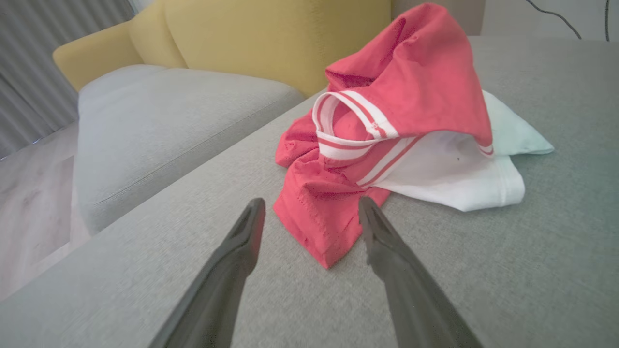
Let me check the distance from the spot at pixel [293, 154] to the spot at pixel [474, 190]. Report lengths in mm. Return JSON. -> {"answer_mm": 155}
Which one is farther, camera-wise: the spot at pixel [293, 154] or the spot at pixel [558, 276]? Return JSON. -> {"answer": "spot at pixel [293, 154]"}
What's the depth of the spot at pixel [333, 98] in this frame, in mm? Return JSON. -> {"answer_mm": 200}
Compute the depth of the spot at pixel [301, 181] in camera coordinates. Report lengths in mm. Return JSON. -> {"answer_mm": 179}
the depth at the spot at pixel [347, 64], in mm? Return JSON. -> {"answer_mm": 226}
Find the distance between the spot at pixel [252, 323] and the camera. Report lengths in mm. Return JSON. -> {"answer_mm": 149}
Is the gap between the camera and the spot at pixel [474, 190] smaller than 100 millimetres? Return JSON. -> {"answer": false}
